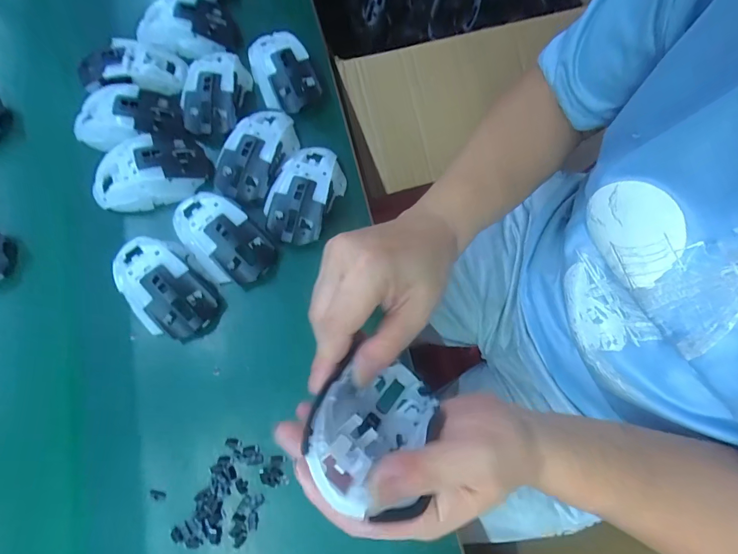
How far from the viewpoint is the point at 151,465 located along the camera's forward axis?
0.34m

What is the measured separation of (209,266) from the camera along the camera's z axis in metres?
0.38

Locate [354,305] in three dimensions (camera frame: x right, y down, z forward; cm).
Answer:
(-0.9, 1.7, 23.2)

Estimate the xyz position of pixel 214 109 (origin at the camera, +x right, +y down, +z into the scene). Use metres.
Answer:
(-0.172, -0.186, 0.429)

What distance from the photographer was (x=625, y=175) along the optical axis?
27.9 centimetres

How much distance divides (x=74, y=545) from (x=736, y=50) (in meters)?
0.57

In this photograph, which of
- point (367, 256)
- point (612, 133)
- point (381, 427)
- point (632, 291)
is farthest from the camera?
point (612, 133)

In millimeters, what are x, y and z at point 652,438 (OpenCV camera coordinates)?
(209, 120, 287)

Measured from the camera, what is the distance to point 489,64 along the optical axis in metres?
0.56

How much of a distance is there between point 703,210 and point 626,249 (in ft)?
0.16

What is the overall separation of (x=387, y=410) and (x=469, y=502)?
78mm

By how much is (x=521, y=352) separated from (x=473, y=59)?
405 mm

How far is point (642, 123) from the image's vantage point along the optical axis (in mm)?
278

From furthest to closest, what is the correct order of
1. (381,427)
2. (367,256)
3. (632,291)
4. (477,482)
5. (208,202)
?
(208,202)
(632,291)
(381,427)
(367,256)
(477,482)

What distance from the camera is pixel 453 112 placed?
0.63 meters

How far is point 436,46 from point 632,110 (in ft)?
1.01

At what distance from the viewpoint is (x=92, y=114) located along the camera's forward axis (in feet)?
1.40

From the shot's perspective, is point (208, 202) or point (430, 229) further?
point (208, 202)

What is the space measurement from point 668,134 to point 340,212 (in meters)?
0.28

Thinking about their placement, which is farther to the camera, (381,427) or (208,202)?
(208,202)

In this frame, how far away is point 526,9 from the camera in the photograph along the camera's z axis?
0.69m

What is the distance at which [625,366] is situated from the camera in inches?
13.19

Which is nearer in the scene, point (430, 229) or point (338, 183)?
point (430, 229)
